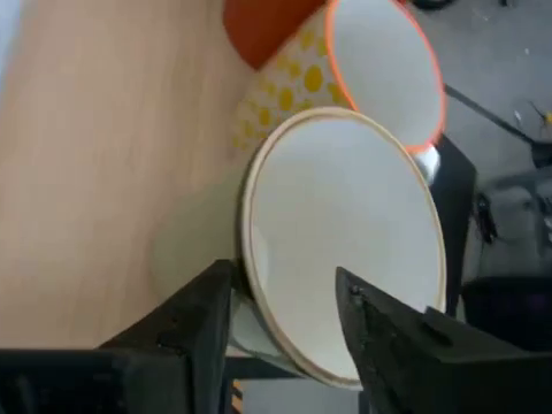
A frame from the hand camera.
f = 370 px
- For this image, is the camera closer to the surface at (522, 227) or not, when compared with the surface at (377, 165)?
- nope
- Which has the larger distance to the camera, the surface at (150, 216) or the surface at (30, 329)?
- the surface at (150, 216)
- Quick one: depth of the surface at (501, 96)? Round it.
- 282 cm
- Which is further into the scene, the surface at (493, 211) or the surface at (36, 212)?
- the surface at (493, 211)
